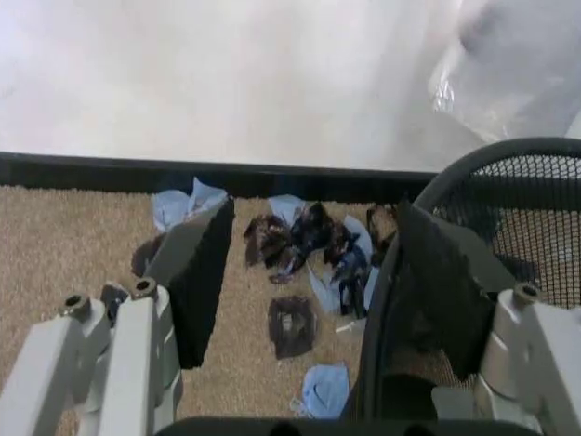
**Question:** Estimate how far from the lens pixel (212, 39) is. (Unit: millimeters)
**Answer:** Depth: 302 mm.

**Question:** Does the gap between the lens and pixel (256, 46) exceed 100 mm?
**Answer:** Yes.

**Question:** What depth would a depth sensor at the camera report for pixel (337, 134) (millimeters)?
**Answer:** It's about 389 mm away.

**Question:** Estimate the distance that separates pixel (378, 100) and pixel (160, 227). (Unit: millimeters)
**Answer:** ~322 mm

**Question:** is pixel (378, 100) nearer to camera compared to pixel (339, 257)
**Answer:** Yes.

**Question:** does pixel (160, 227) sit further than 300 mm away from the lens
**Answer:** Yes.

